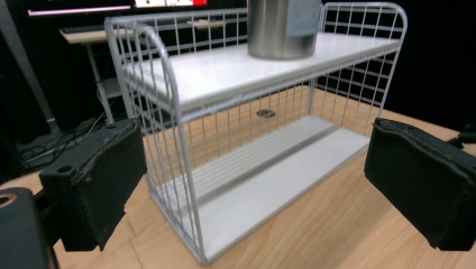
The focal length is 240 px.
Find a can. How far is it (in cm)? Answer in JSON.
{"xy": [281, 28], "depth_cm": 26.9}
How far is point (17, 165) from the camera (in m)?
1.342
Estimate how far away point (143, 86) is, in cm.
23.3
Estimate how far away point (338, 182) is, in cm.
39.2
